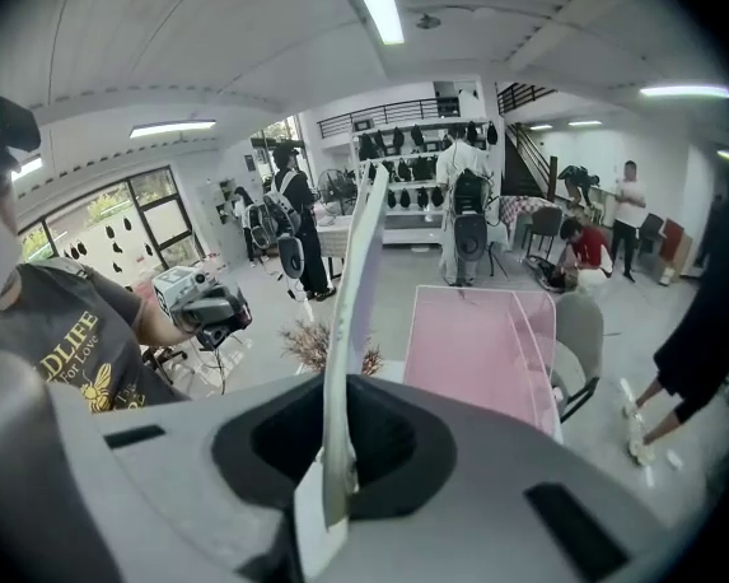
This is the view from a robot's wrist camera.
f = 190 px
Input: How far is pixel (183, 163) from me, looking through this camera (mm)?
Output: 2365 mm.
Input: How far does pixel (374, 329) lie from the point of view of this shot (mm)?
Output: 1905 mm.
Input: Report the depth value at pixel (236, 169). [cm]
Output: 357.7 cm.
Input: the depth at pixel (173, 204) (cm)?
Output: 256.2 cm.
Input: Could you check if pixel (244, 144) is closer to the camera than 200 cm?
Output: No.
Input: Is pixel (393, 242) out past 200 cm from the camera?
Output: Yes.
